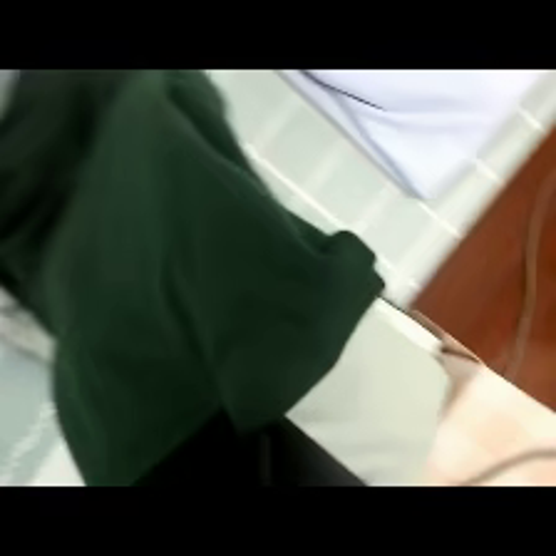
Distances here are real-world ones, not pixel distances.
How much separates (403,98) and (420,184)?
0.070 meters

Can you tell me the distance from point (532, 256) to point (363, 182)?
17.0 centimetres

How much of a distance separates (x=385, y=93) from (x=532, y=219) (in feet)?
0.561

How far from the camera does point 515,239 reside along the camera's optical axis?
1.615 feet

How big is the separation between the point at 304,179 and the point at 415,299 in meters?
0.139

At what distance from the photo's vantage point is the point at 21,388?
42.0 centimetres

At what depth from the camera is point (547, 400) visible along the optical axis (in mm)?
517

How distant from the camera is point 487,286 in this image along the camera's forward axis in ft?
1.616

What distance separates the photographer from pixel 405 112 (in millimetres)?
458

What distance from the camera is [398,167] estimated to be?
1.518ft

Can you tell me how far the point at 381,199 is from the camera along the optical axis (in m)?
0.463

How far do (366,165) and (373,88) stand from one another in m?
0.059

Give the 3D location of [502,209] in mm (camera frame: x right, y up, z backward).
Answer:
(223, 85, -486)

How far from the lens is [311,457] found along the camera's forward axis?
0.483ft

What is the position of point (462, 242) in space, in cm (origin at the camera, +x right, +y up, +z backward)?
(18.8, 5.7, -48.3)

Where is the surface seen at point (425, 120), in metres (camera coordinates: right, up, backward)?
(0.149, 0.153, -0.462)

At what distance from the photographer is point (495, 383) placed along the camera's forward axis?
1.651ft

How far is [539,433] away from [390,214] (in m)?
0.247
